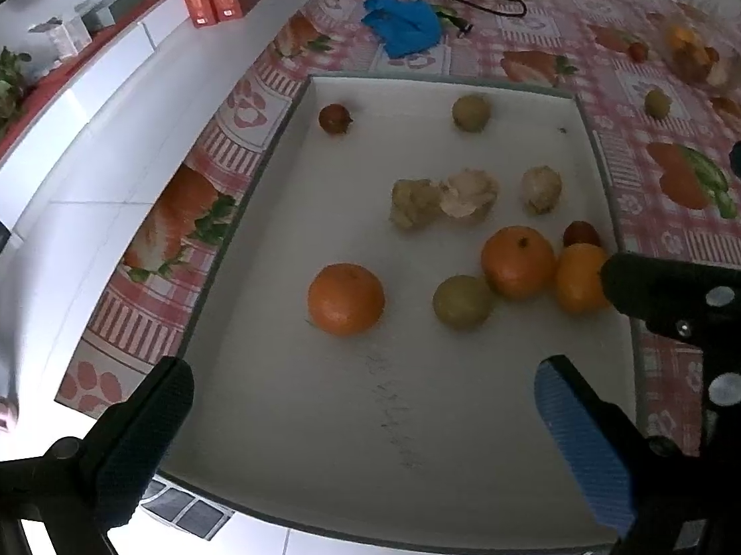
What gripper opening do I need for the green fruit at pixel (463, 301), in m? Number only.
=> 0.030
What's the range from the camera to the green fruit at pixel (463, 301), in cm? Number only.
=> 18.5
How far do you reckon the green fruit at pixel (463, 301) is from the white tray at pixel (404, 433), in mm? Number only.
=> 67
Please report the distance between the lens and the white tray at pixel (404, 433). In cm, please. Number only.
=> 17.0
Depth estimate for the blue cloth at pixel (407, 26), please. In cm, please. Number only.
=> 38.7
